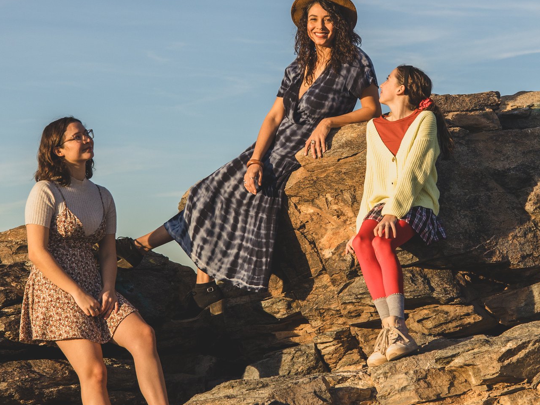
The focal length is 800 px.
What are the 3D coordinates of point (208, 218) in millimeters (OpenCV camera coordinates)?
(-739, 186, 9957)

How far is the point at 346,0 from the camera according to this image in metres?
9.72

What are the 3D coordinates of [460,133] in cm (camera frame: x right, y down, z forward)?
(251, -91, 1039)

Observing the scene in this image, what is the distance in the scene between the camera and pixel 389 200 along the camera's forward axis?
830cm

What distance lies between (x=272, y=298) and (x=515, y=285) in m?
2.90

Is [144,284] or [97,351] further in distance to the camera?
[144,284]

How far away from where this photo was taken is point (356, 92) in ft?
31.8

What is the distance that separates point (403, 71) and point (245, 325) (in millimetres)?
3593

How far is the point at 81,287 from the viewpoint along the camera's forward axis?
8.25 metres

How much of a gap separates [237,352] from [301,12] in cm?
431

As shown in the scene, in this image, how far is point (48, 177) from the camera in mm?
8310

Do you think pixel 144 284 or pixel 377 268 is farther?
pixel 144 284

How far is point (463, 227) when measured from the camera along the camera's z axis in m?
9.21

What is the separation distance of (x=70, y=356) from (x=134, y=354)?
60 cm

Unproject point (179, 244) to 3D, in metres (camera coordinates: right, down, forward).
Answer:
(-1.10, 0.51, 10.13)

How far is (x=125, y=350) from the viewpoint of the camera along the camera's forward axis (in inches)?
379

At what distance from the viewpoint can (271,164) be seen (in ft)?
32.3

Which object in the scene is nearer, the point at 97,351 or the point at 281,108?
the point at 97,351

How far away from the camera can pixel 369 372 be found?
8415 millimetres

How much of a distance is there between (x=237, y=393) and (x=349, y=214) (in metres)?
2.41

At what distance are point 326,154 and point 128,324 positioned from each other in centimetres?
315
